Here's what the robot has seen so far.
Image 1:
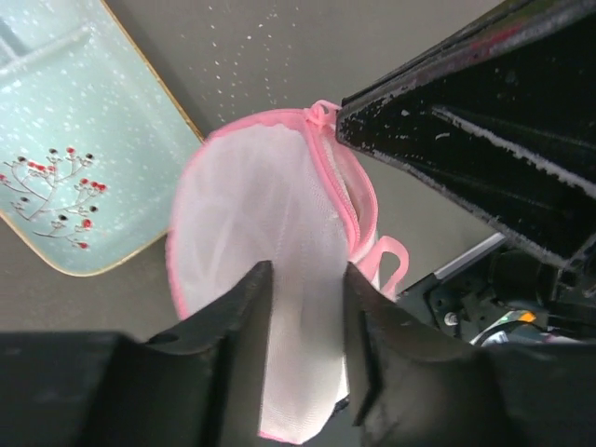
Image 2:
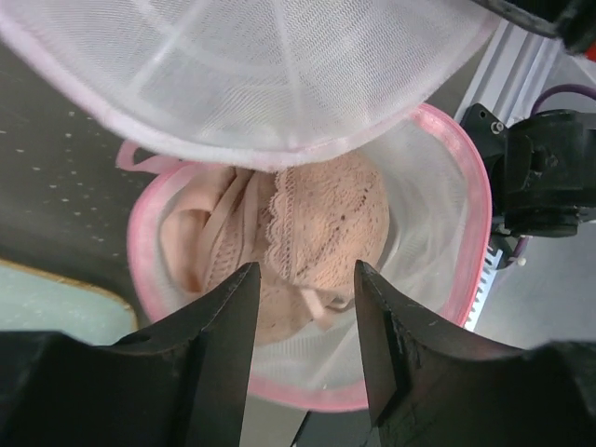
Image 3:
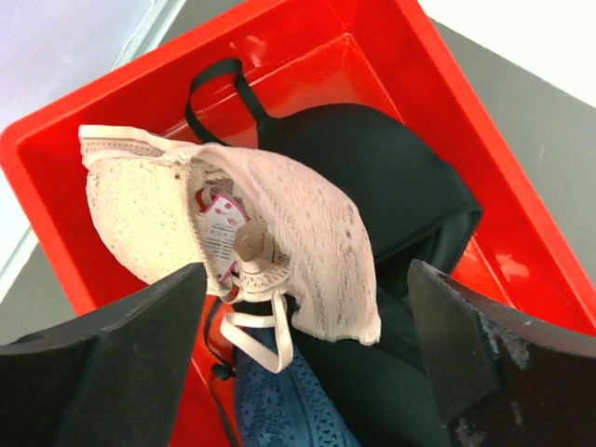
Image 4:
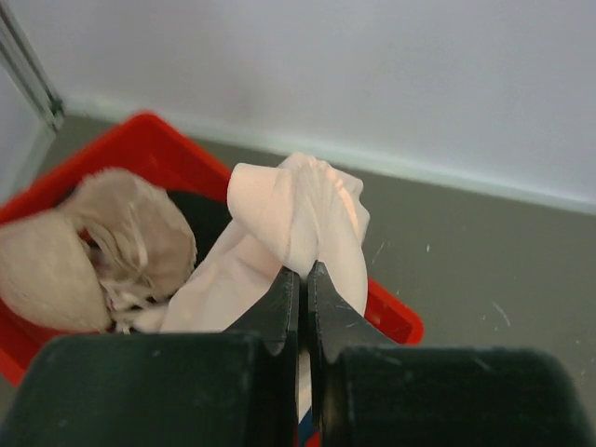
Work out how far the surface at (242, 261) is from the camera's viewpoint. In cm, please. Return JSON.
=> {"value_cm": 16.8}
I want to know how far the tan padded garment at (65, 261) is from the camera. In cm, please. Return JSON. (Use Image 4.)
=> {"value_cm": 34.7}
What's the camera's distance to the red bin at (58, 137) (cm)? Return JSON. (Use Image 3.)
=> {"value_cm": 24.1}
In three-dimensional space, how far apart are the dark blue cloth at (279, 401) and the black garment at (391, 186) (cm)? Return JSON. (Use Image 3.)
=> {"value_cm": 14.7}
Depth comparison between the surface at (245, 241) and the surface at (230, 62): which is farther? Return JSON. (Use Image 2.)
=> {"value": "surface at (245, 241)"}
